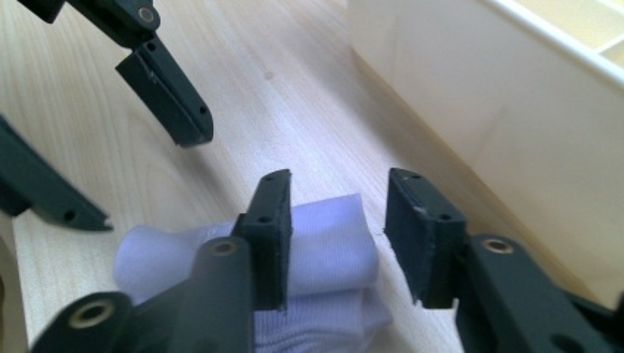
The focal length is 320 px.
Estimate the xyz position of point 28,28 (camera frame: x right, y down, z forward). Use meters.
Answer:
(-0.208, -0.108, 0.234)

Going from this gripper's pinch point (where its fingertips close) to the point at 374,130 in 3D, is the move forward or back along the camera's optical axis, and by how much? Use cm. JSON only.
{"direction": "forward", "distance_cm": 4.9}

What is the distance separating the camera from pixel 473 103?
0.116 meters

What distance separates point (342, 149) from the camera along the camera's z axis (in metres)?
0.158

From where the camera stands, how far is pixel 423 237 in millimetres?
74

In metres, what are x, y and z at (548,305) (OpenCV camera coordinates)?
(0.039, 0.021, 0.052)

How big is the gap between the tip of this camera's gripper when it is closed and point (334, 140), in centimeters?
5.4

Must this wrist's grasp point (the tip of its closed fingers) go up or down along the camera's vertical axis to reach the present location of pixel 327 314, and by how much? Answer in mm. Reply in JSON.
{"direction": "down", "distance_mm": 32}

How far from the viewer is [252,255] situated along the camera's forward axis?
6.9 cm

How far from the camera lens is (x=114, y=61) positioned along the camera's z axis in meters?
0.207

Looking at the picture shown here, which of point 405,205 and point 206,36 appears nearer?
point 405,205

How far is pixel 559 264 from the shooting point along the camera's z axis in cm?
12.0

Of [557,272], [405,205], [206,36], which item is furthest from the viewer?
[206,36]

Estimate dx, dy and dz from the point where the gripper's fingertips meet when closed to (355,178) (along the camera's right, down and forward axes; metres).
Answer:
(0.012, -0.005, 0.037)

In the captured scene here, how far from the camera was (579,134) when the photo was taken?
0.083 meters

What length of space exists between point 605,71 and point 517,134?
0.115ft

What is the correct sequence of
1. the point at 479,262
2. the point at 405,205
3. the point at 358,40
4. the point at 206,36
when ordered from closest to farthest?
1. the point at 479,262
2. the point at 405,205
3. the point at 358,40
4. the point at 206,36

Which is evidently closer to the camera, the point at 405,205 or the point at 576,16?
the point at 405,205

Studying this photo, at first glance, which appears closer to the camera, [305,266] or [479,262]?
[479,262]

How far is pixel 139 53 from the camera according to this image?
108 mm

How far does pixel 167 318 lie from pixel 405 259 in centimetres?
5.9

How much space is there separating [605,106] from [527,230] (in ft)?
0.221

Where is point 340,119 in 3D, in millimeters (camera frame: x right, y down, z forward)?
(15, -29, 166)

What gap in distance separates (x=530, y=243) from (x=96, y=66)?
0.854 feet

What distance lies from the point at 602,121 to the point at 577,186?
0.024 meters

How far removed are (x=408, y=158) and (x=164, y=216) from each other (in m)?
0.119

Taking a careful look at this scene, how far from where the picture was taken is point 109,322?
5.0 centimetres
